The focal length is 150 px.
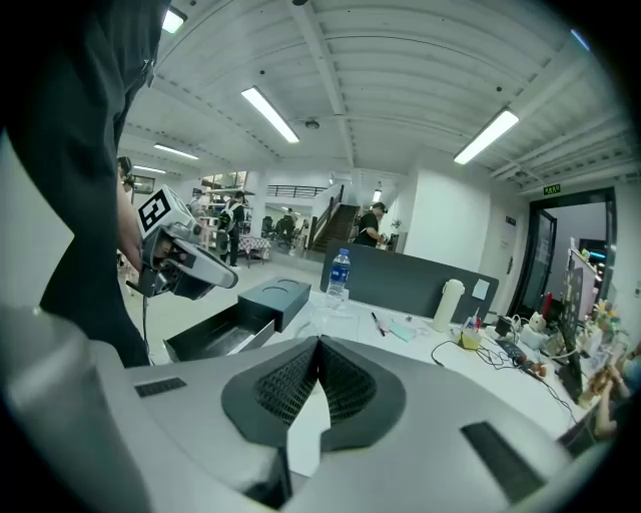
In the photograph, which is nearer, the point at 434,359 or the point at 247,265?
the point at 434,359

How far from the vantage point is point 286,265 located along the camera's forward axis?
150.76 inches

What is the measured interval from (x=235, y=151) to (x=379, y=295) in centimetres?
441.8

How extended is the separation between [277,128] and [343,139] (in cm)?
112.1

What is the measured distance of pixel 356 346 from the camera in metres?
0.089

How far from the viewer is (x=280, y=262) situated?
3852 millimetres

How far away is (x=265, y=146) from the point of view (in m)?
2.915

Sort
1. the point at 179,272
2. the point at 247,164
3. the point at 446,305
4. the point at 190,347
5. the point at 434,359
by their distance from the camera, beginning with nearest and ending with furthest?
the point at 179,272 < the point at 190,347 < the point at 434,359 < the point at 446,305 < the point at 247,164

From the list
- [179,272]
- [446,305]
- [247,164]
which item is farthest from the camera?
[247,164]

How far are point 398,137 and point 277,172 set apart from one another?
321.5 cm

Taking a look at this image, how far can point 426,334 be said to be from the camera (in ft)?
1.460

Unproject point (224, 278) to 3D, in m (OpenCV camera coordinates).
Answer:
(-0.131, 0.026, 0.187)

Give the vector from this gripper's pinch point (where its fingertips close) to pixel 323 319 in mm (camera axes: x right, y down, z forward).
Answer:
(17, 147, 380)

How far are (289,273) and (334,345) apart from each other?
10.759 ft

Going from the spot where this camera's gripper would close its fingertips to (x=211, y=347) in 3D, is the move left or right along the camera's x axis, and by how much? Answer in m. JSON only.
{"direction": "left", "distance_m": 0.228}

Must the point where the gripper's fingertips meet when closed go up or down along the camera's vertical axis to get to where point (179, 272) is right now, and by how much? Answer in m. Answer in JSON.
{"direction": "up", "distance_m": 0.035}

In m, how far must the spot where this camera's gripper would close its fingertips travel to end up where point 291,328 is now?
0.345

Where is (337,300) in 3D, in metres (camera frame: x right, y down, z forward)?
(0.062, 0.149, 0.539)

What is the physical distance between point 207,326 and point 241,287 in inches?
83.41

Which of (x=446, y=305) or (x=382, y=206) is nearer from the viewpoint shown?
(x=446, y=305)

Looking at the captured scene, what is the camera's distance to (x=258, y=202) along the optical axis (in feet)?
12.621

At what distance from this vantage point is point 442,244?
2.094 meters

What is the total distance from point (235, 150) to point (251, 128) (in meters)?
1.085

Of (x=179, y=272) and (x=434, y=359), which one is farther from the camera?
(x=434, y=359)

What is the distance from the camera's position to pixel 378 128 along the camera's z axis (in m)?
1.897

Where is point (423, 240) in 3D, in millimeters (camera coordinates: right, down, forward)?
(1692, -303, 2192)

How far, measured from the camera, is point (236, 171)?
376.0 centimetres
